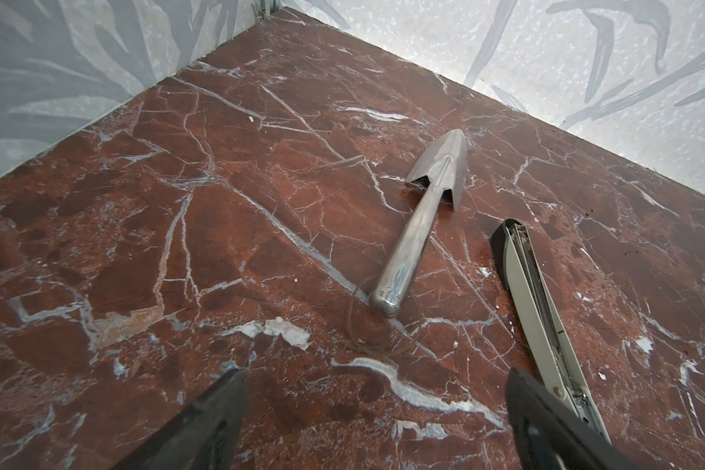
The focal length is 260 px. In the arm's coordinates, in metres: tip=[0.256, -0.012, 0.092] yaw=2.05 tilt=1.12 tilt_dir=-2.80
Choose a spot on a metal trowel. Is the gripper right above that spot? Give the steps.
Metal trowel: pixel (442, 162)
Spot straight below the gripper: (333, 410)
Error right in the image ≈ 0.097 m
Error up in the image ≈ 0.210 m
Image right, in the arm's axes = (cos(yaw), sin(yaw)) = (cos(2.05), sin(2.05)) = (-0.461, 0.887)
Image up, in the arm's axes = (-sin(yaw), cos(yaw)) = (-0.887, -0.461)
Move = error right × image right + error up × image up = 0.097 × (-0.461, 0.887) + 0.210 × (-0.887, -0.461) = (-0.231, -0.011) m
Goal = tip + move = (0.256, -0.012) + (-0.231, -0.011) = (0.025, -0.023) m
Distance to move = √((-0.231)² + (-0.011)²) = 0.231 m
Lined up (within 0.02 m)? 0.231 ≥ 0.02, so no
